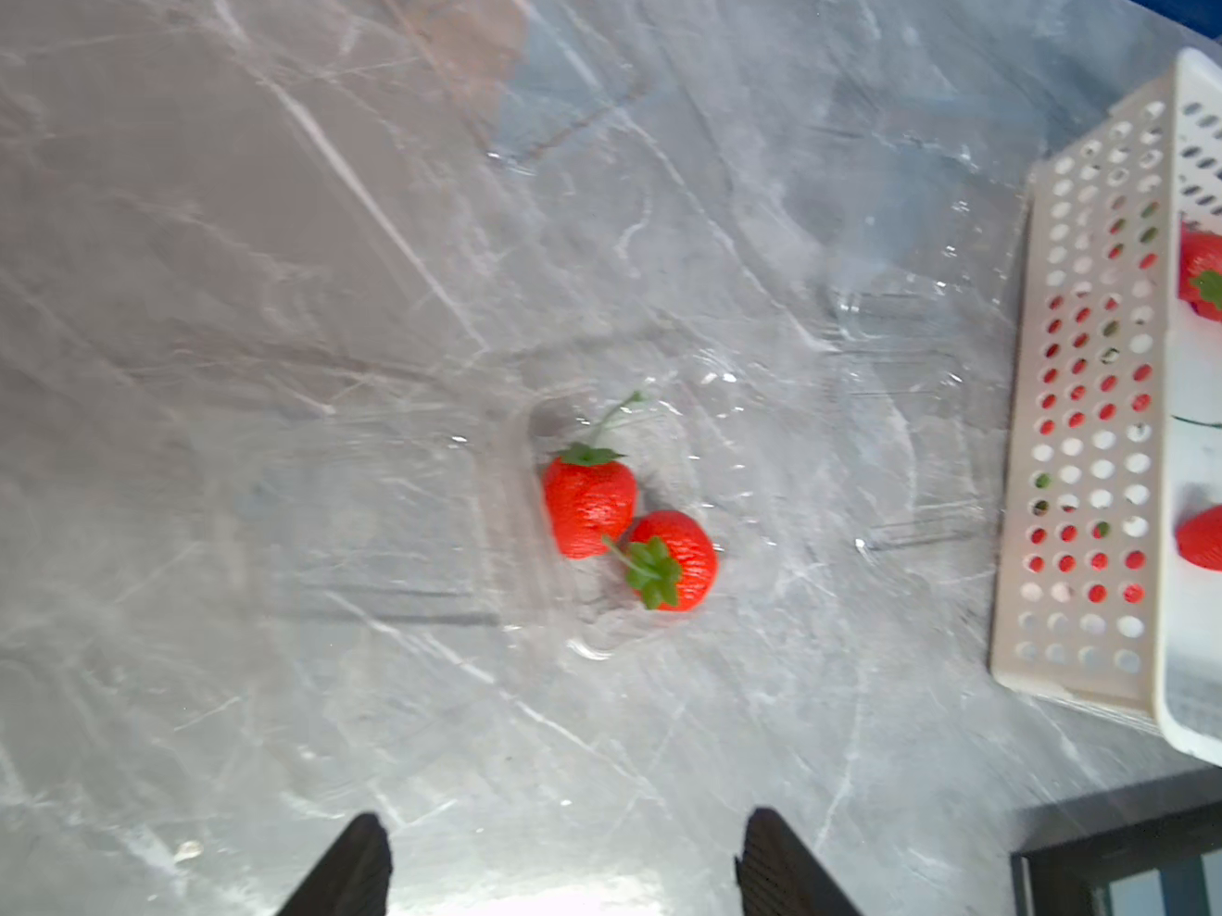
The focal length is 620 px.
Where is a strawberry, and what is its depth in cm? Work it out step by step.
Position in the image: (592, 488)
Edge pixels: (545, 473), (634, 477)
Size in pixels = √((634 − 545)² + (477 − 473)²) = 89 px
Physical size ≈ 3.6 cm
Depth = focal length × physical size / size in pixels = 620 × 3.6 / 89 = 25.1 cm
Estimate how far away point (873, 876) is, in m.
0.301
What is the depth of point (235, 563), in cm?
23.0
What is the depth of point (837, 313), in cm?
33.9
